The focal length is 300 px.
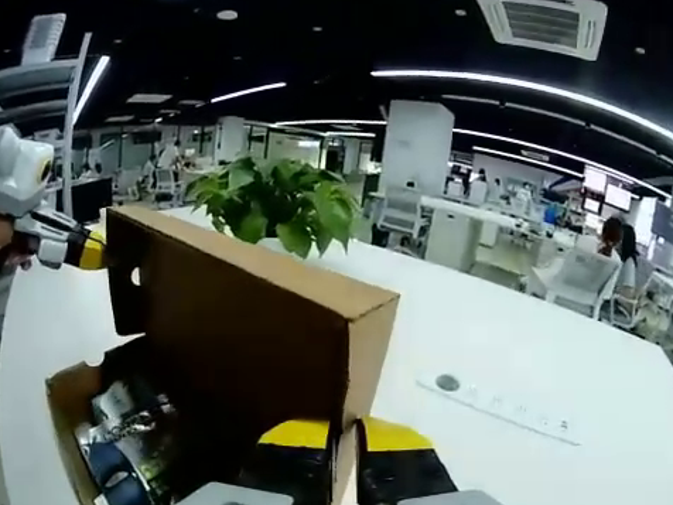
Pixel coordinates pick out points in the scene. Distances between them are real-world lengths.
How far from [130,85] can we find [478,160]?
7.101 m

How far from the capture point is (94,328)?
0.414 m

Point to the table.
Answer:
(583, 480)

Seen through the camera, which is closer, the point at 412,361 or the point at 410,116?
the point at 412,361

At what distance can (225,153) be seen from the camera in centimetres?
584.3

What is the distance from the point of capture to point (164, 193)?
4553 millimetres

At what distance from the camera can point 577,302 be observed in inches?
56.18

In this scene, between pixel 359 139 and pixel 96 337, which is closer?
pixel 96 337

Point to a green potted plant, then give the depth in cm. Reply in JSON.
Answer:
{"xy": [279, 204], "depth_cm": 58.6}

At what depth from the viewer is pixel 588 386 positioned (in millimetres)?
375

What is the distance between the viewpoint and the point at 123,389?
0.781 ft

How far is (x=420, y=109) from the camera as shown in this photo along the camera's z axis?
5.000 meters

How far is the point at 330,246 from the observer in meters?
1.053

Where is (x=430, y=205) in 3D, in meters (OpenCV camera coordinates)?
(0.992, -0.505, 3.038)

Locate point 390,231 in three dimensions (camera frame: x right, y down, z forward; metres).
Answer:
(0.623, -0.246, 3.383)

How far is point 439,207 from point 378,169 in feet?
9.505

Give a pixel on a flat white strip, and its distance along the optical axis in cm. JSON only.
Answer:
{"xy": [498, 405], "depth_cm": 35.8}

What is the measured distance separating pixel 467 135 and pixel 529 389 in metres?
6.299

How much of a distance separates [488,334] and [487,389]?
194 millimetres

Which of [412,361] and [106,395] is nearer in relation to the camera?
[106,395]

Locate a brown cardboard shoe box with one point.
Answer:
[67, 437]
